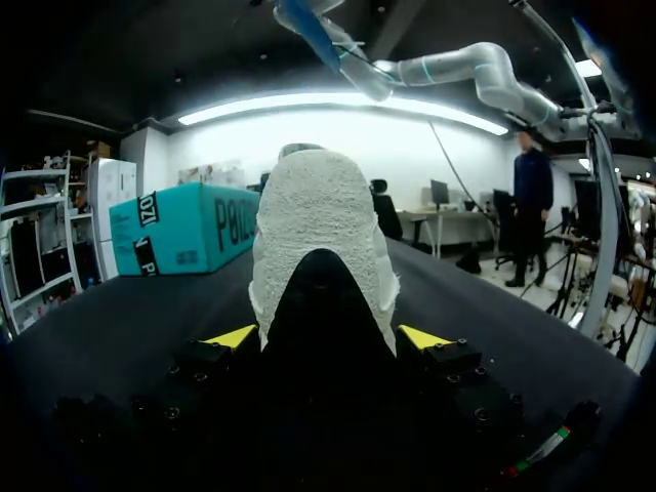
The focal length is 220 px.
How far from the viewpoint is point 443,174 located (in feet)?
10.62

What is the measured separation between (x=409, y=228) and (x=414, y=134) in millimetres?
1636

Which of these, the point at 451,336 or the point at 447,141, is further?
the point at 447,141

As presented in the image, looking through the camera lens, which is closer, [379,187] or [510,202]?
[379,187]

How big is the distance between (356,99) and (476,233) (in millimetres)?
3200

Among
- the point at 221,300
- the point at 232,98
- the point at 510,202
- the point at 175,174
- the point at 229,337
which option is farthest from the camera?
the point at 175,174

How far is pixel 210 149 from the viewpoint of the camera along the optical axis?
2.91 meters

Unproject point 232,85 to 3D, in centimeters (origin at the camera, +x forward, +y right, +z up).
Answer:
(243.2, -153.5, 263.8)

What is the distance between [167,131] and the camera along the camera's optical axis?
2.66 metres

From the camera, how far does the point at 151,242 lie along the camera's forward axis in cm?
30.8

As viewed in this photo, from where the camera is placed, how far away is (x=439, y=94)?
261.0cm

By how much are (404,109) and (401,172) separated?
1.15m

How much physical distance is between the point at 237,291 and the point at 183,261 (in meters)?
0.16

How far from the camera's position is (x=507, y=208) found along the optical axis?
252.3 cm

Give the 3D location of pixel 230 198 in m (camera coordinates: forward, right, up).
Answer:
(0.432, -0.217, 0.117)

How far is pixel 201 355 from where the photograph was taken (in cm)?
6.3

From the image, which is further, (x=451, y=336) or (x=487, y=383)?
(x=451, y=336)

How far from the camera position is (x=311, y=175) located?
0.351 feet

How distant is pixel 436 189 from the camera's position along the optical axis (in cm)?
286.4

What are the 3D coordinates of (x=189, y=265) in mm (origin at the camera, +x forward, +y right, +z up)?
(325, -246, -26)

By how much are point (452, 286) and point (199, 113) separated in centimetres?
360.2

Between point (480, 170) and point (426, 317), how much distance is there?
14.816 feet

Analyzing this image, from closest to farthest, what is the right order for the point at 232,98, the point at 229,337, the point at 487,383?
the point at 487,383, the point at 229,337, the point at 232,98
